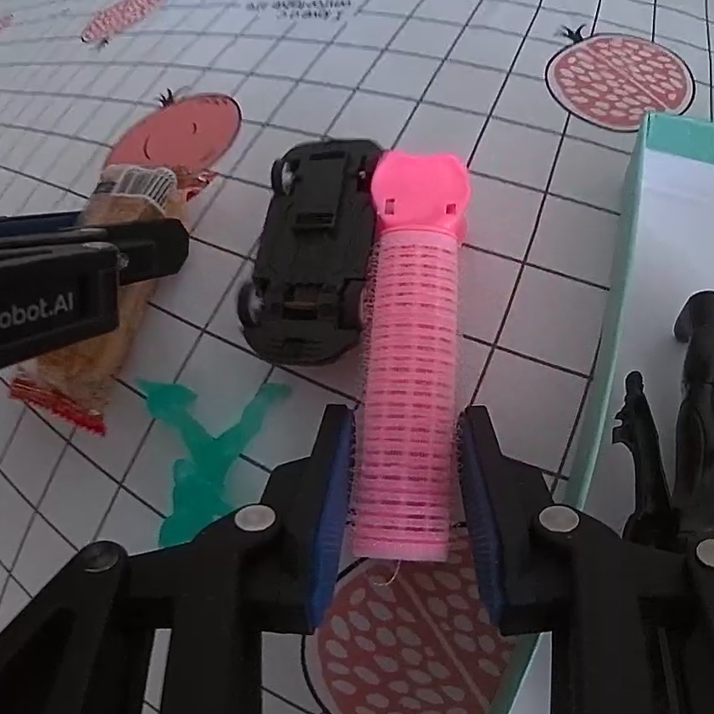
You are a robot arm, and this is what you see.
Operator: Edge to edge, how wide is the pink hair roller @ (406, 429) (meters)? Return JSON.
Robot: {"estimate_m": 0.021}
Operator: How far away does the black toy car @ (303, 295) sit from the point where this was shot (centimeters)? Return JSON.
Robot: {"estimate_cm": 13.4}
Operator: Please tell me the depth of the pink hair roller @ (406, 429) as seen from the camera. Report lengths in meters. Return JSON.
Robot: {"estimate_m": 0.115}
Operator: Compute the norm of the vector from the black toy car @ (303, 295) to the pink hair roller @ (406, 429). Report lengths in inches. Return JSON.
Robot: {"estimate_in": 1.7}
